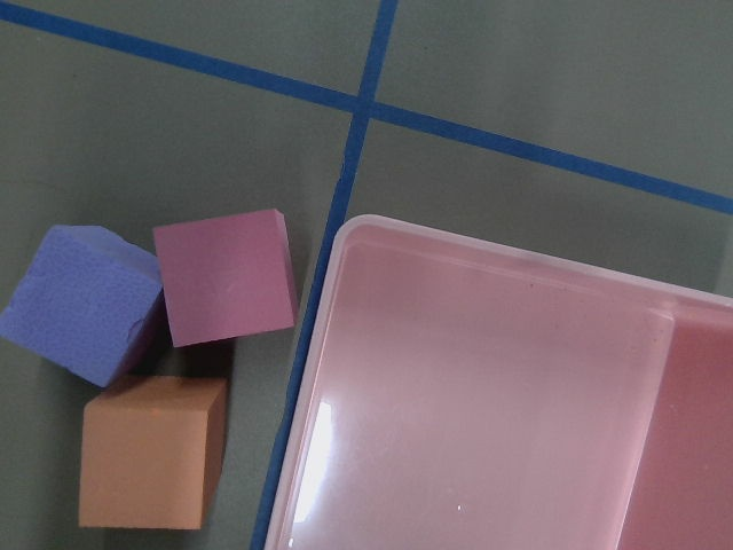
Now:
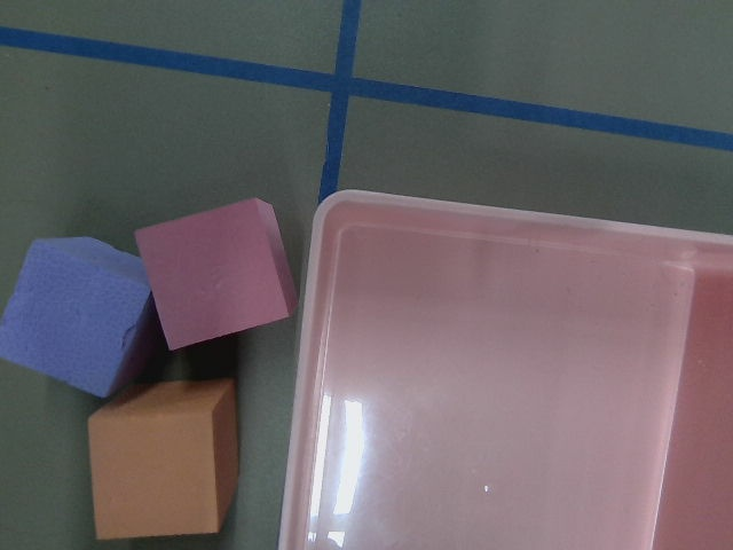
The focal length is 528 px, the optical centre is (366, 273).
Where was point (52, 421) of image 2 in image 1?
[40, 403]
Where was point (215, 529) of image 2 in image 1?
[198, 526]
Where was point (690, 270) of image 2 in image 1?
[670, 319]
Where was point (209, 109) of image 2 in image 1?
[232, 115]
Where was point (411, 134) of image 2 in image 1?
[424, 162]
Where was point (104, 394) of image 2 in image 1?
[104, 384]
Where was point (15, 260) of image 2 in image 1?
[22, 241]
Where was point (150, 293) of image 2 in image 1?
[161, 290]
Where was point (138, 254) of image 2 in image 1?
[151, 251]
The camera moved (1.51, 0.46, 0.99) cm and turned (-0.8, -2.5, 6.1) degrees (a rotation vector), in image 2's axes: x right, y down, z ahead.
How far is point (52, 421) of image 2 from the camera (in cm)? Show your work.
Match in image 1: (40, 403)
Lens distortion: small
Corrected for the turn = (40, 403) rotated by (0.8, 2.5, -6.1) degrees = (87, 424)
Parallax in x = 87 − 52 = 35 px
Pixels from centre = 87 − 366 = -279 px
Depth = (focal length × move right − pixels from centre × move ahead) / parallax = (528 × 1.51 − (-279) × 0.99) / 35 = (797.28 − (-276.21)) / 35 = 1073.49 / 35 = 30.7 cm
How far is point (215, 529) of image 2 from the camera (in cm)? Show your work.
Match in image 1: (198, 526)
Lens distortion: small
Corrected for the turn = (198, 526) rotated by (0.8, 2.5, -6.1) degrees = (251, 529)
Parallax in x = 251 − 215 = 36 px
Pixels from centre = 251 − 366 = -115 px
Depth = (focal length × move right − pixels from centre × move ahead) / parallax = (528 × 1.51 − (-115) × 0.99) / 36 = (797.28 − (-113.85)) / 36 = 911.13 / 36 = 25.3 cm
